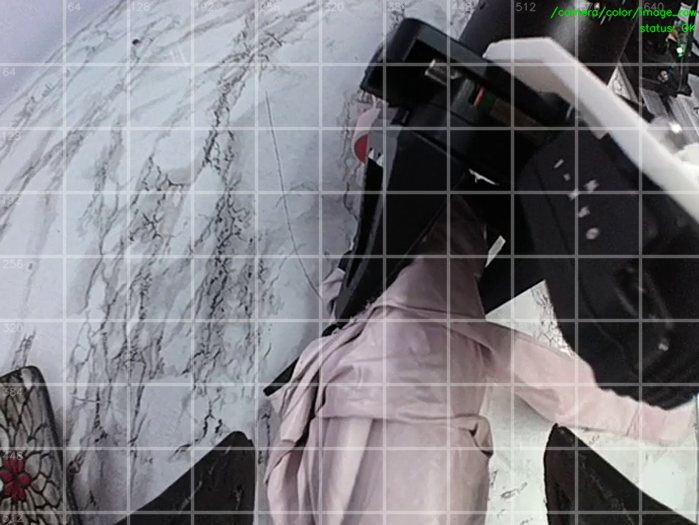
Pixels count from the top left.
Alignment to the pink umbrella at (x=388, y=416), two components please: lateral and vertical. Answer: Left: 0.3cm and up: 1.0cm.
